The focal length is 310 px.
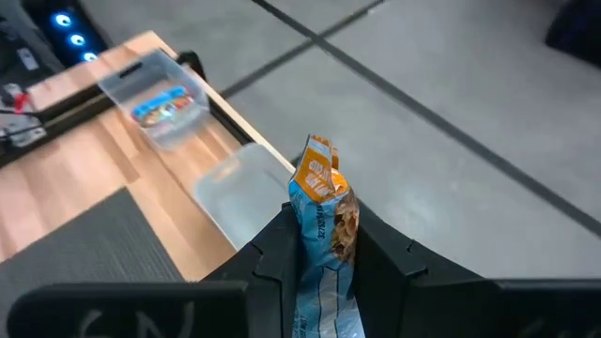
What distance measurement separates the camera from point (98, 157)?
1.953 feet

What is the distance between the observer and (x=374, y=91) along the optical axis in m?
1.844

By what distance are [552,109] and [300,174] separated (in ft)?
7.330

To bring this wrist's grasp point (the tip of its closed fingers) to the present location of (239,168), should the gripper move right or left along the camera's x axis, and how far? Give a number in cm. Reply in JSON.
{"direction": "left", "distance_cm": 11.1}

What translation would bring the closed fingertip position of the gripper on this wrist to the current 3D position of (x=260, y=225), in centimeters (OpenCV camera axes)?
(-7.4, 8.3, 40.6)

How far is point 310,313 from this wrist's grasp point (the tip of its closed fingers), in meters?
0.032

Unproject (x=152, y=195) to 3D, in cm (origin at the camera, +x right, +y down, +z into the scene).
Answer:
(-26.4, 5.4, 55.1)

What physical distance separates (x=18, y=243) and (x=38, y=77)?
1.339 metres

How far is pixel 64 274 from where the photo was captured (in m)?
0.480

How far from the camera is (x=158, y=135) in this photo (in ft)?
1.932

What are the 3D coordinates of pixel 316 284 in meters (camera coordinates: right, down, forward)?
(0.005, 0.035, 0.088)

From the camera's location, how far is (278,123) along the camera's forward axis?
172.5cm

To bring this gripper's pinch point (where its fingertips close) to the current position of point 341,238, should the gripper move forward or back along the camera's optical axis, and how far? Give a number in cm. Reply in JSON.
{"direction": "back", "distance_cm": 2.4}

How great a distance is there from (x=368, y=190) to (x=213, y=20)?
170.9 centimetres

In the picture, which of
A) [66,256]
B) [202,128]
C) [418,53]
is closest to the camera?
[66,256]

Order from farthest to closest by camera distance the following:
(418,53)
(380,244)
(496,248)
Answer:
(418,53), (496,248), (380,244)

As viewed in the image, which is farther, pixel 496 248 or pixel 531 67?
pixel 531 67

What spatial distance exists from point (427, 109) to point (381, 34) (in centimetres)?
70.5

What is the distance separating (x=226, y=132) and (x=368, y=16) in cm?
202.0

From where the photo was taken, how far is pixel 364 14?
2.238 m

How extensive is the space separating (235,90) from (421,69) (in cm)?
118.1

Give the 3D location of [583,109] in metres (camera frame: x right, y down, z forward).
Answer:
(1.643, -0.324, 1.738)

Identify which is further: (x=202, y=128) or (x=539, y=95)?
(x=539, y=95)

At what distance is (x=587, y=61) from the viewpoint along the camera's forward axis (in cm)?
193.8

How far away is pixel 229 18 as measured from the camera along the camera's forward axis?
2252mm

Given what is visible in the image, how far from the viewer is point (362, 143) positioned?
164.7cm

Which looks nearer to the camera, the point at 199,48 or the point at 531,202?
the point at 531,202
